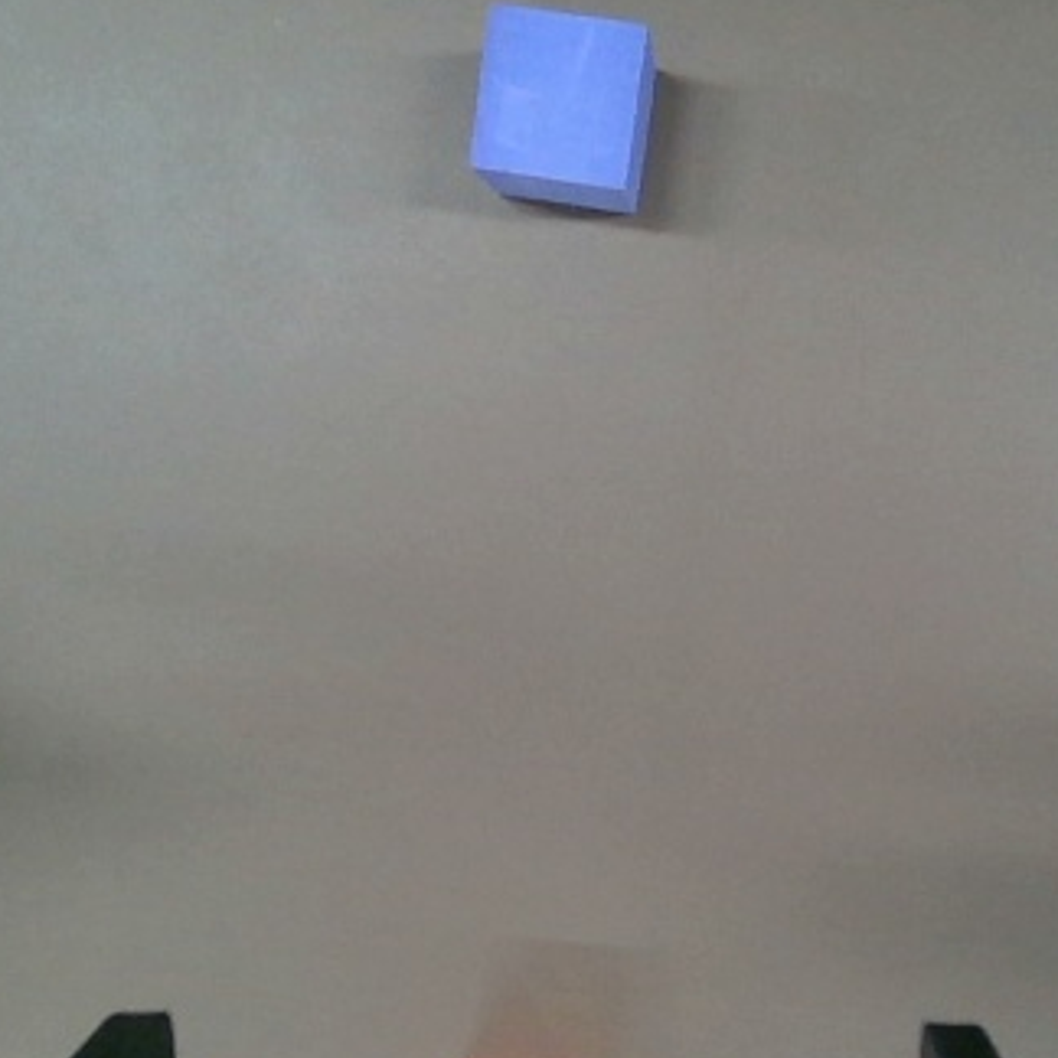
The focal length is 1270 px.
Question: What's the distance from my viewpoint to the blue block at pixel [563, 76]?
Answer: about 0.47 meters

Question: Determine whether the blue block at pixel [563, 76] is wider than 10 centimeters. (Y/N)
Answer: N

